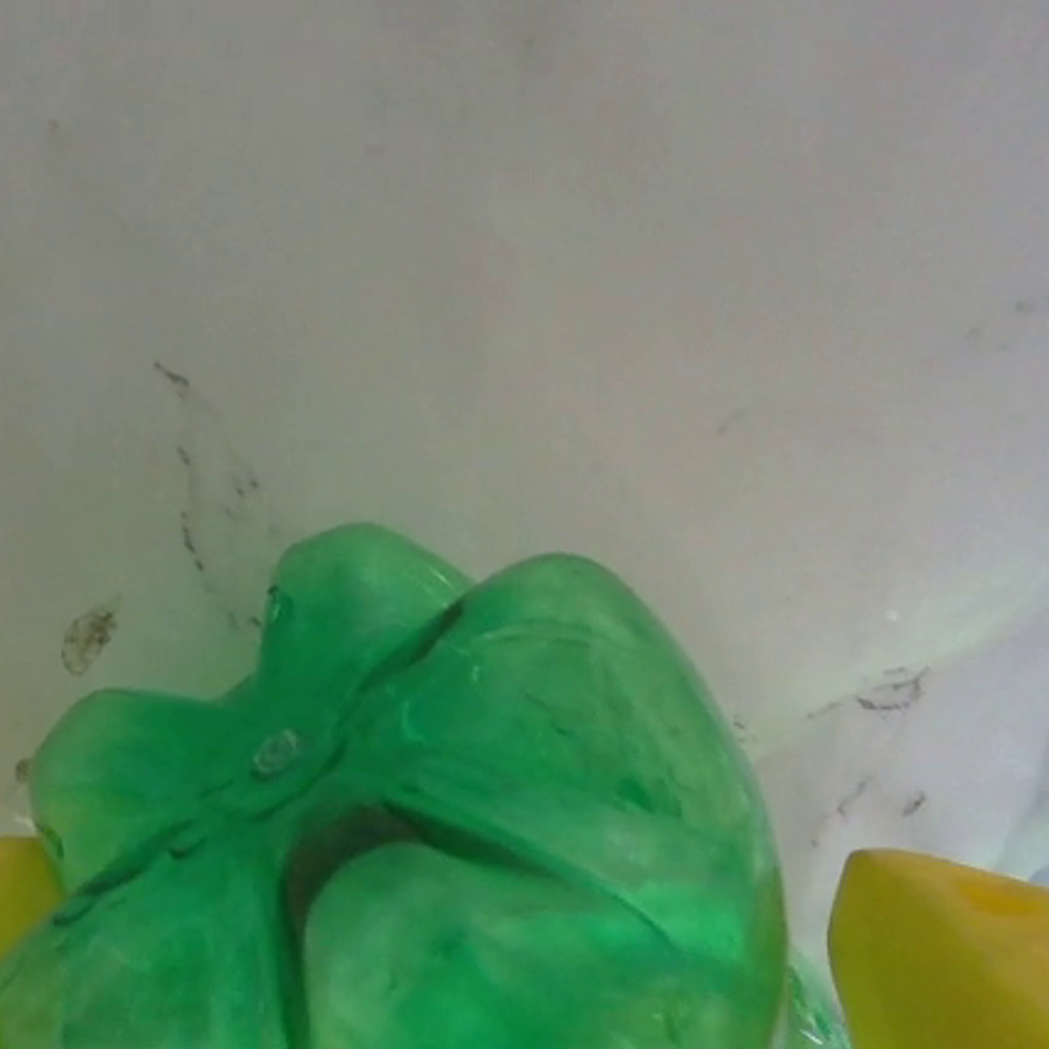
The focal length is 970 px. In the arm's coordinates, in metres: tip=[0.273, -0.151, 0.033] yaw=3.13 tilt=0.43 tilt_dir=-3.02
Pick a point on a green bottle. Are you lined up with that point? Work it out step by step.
Green bottle: at (424, 904)
Spot straight below the gripper: (367, 760)
Error right in the picture ~ -0.012 m (measured parallel to the ground, though from here the point appears right of the landing spot)
Error up in the picture ~ 0.023 m (measured parallel to the ground, though from here the point appears below the landing spot)
Picture right, in the arm's axes = (cos(yaw), sin(yaw)) = (cos(3.13), sin(3.13)) = (-1.000, 0.012)
Picture up, in the arm's axes = (-sin(yaw), cos(yaw)) = (-0.012, -1.000)
Move = error right * picture right + error up * picture up = -0.012 * (-1.000, 0.012) + 0.023 * (-0.012, -1.000) = (0.012, -0.023) m
Target = tip + move = (0.273, -0.151) + (0.012, -0.023) = (0.285, -0.174) m
Distance to move = sqrt(0.012**2 + (-0.023)**2) = 0.026 m
Lined up (within 0.02 m)? 0.026 >= 0.02, so no
